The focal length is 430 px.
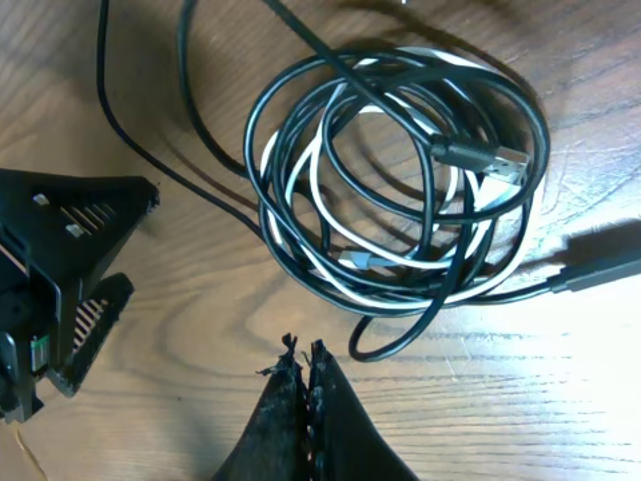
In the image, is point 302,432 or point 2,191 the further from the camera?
point 2,191

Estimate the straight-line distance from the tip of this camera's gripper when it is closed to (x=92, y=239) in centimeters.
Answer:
13.1

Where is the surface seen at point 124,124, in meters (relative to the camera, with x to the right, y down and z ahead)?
(-0.136, -0.080, 0.291)

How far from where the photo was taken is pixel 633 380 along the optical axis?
0.190m

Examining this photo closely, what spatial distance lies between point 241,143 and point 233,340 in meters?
0.149

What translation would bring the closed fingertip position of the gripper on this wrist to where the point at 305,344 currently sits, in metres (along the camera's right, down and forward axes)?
(-0.004, 0.032, 0.186)

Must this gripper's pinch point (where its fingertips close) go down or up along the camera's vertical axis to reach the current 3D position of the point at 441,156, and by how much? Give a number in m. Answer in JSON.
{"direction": "up", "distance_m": 0.065}

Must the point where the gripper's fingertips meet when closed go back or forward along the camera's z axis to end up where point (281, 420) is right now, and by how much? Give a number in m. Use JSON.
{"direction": "back", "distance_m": 0.024}

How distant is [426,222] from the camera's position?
0.610 ft

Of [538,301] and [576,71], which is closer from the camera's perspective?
[576,71]

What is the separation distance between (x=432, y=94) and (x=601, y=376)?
0.143 metres

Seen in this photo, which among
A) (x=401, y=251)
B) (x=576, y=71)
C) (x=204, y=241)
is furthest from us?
(x=204, y=241)

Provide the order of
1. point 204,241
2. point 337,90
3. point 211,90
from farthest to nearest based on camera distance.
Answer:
point 204,241 → point 211,90 → point 337,90

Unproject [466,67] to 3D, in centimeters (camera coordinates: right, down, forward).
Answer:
(5.4, -6.4, 16.2)

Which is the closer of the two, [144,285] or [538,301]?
[538,301]

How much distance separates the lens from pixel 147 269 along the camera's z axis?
339 millimetres

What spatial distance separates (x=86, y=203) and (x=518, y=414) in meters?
0.235

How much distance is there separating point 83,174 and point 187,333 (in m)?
0.154

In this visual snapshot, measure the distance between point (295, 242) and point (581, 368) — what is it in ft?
0.473

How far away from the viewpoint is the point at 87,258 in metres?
0.171

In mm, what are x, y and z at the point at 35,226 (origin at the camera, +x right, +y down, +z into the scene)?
(-114, -6, 165)

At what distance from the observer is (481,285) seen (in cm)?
19.7

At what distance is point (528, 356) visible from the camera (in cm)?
21.0

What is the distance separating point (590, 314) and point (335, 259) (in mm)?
120

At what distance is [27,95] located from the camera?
1.105ft

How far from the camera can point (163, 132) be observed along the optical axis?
0.275 metres

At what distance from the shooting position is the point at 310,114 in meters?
0.201
